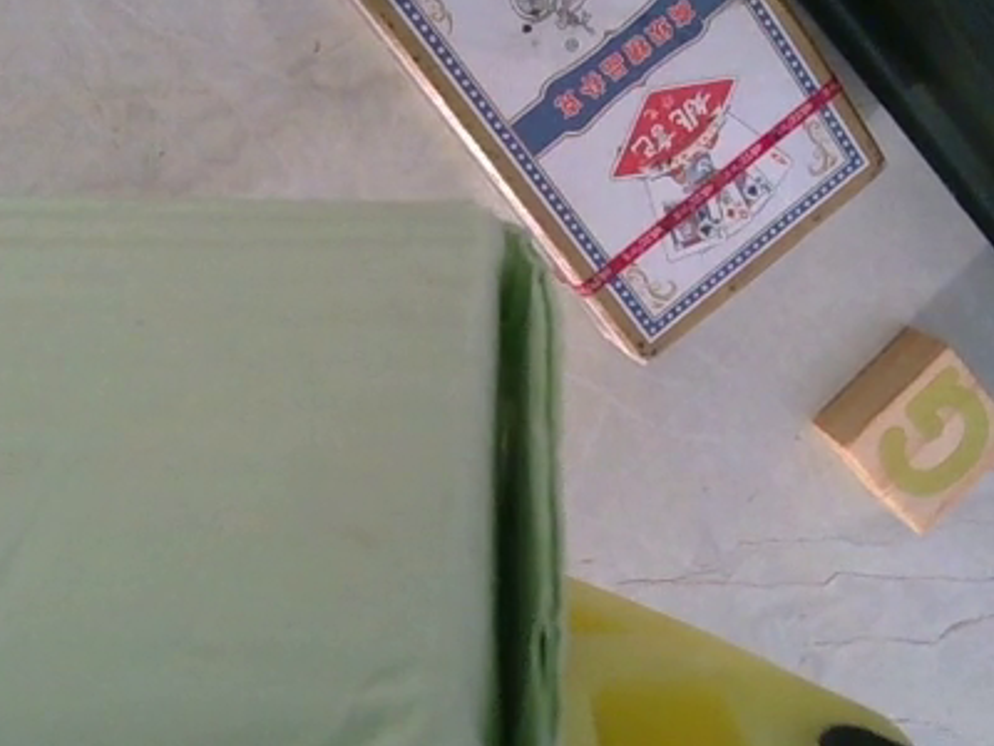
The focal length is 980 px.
**Question:** Judging by the image, which way, down or up, should the boxed playing-card deck go to reach the small wooden letter block near (915, 431)?
**Answer:** down

**Question:** If the small wooden letter block near (915, 431) were picked up and set down at the boxed playing-card deck, which way would it have moved across the image: left or right?
**Answer:** left

**Question:** Is the small wooden letter block near (915, 431) slimmer than 6.9 centimeters? True or false?
**Answer:** True

